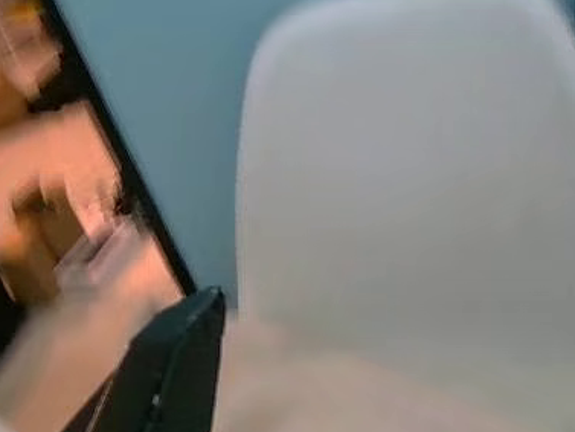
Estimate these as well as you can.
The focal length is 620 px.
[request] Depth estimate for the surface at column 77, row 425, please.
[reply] 7.8 cm or so.
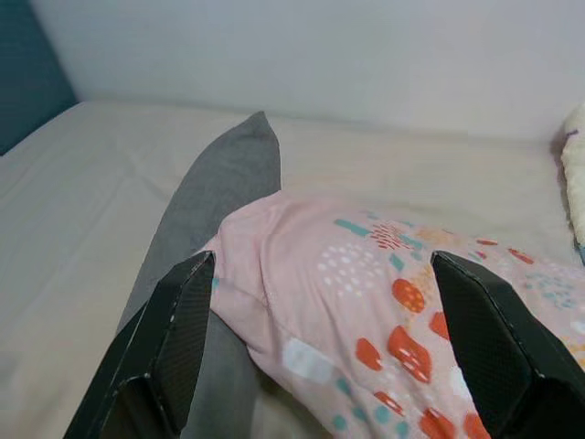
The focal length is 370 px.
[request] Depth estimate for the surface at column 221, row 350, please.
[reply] 31.4 cm or so.
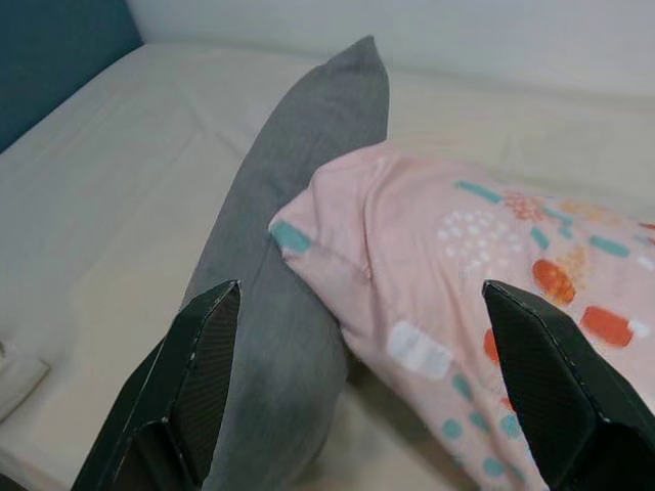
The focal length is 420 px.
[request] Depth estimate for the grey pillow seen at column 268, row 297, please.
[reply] 30.1 cm or so.
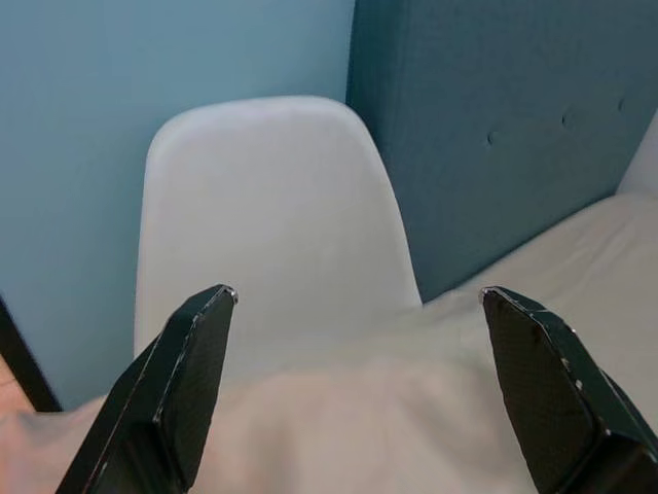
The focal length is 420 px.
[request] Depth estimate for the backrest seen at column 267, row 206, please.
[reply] 48.3 cm or so.
